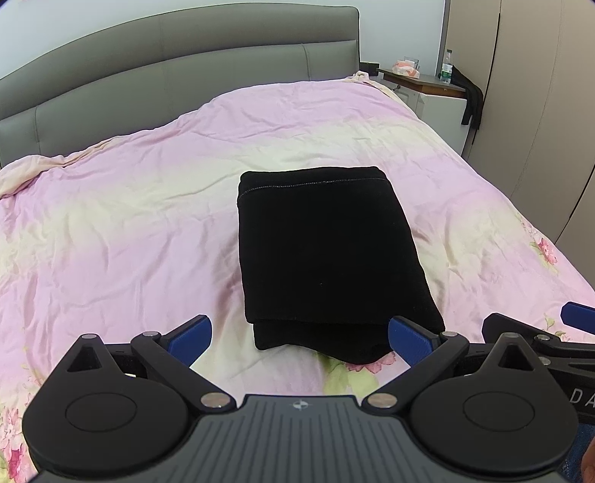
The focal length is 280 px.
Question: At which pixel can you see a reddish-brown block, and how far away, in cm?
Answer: reddish-brown block not found

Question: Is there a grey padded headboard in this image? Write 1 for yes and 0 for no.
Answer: 1

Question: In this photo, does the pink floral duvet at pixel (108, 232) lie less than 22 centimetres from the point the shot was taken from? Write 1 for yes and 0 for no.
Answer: 0

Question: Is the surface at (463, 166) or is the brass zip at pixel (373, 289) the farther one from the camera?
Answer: not in frame

